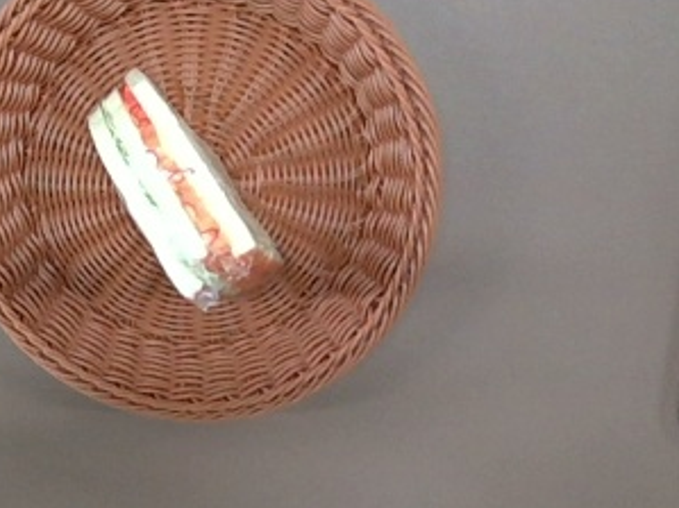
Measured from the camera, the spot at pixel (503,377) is 62.2cm away.
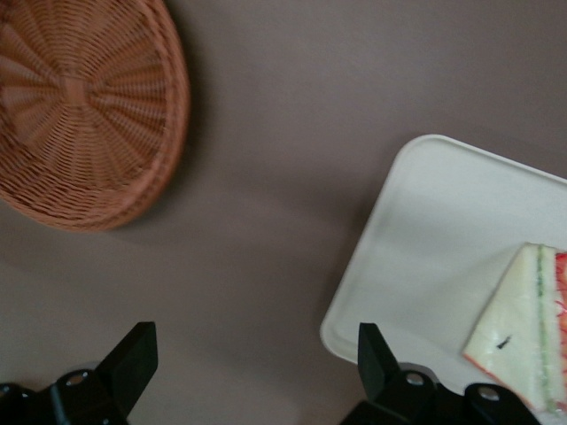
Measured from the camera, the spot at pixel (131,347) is 12.4cm away.
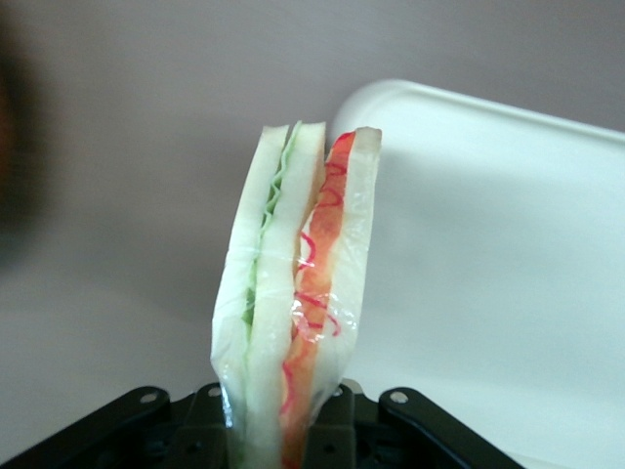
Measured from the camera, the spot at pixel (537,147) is 22.5cm away.
